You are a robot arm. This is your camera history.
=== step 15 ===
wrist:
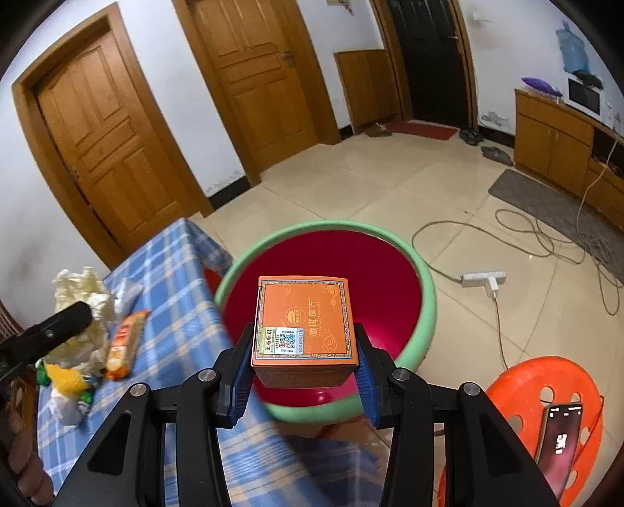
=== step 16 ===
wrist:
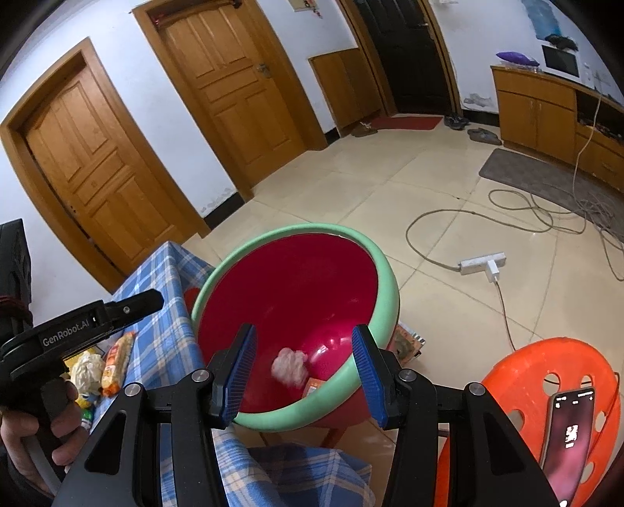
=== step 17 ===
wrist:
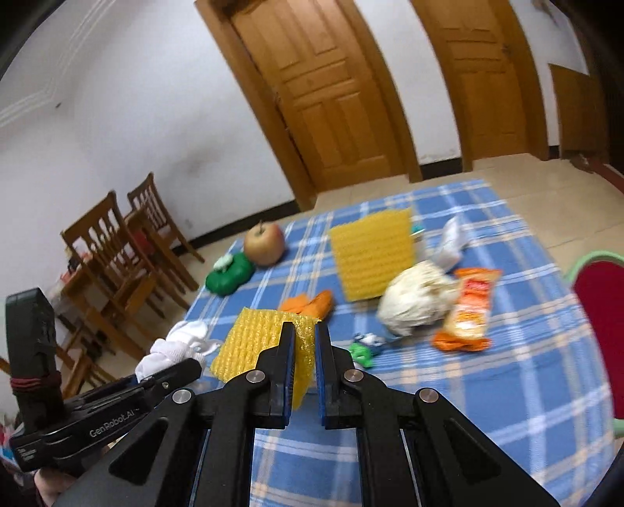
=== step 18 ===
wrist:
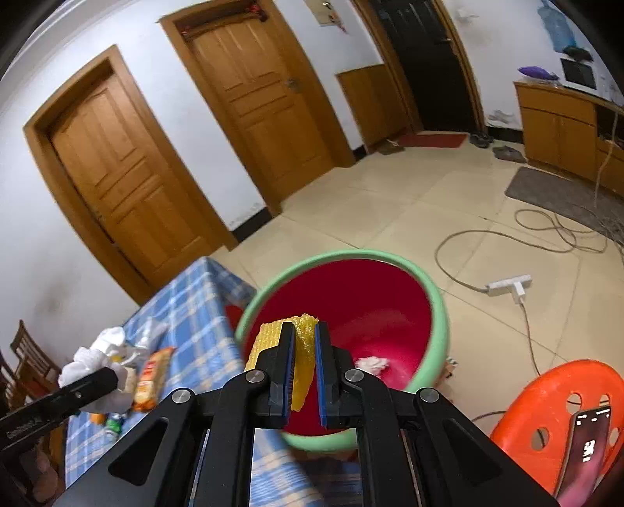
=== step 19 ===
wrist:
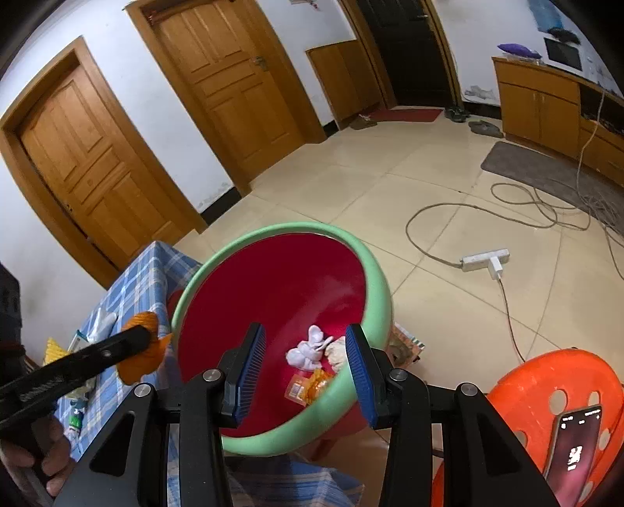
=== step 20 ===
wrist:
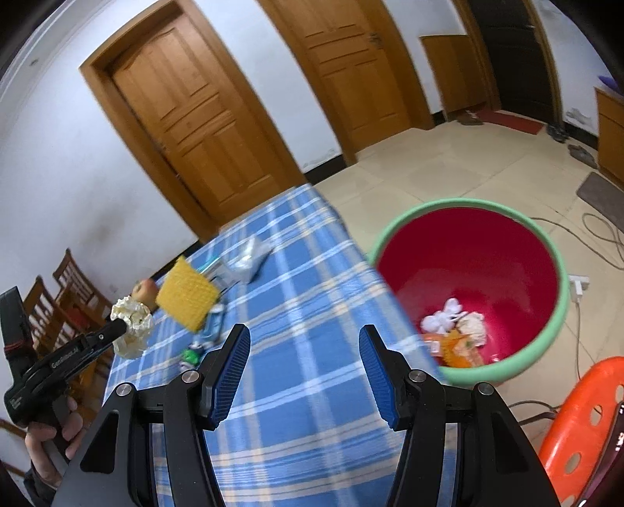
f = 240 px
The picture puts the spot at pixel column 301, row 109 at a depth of 1.455 metres.
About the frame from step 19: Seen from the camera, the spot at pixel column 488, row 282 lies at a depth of 0.619 metres.
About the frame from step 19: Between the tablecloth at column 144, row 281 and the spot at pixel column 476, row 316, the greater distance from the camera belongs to the spot at pixel column 476, row 316.
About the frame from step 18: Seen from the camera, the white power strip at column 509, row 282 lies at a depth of 0.607 metres.
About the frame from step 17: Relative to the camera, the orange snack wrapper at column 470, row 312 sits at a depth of 0.166 metres.
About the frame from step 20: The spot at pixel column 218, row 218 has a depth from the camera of 2.074 metres.
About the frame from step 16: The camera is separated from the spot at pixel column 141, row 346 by 0.250 metres.
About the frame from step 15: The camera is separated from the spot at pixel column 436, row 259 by 0.865 metres.
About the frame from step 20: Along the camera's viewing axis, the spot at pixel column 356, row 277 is 0.251 metres out.
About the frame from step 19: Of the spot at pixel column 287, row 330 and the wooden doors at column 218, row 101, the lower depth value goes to the spot at pixel column 287, row 330.
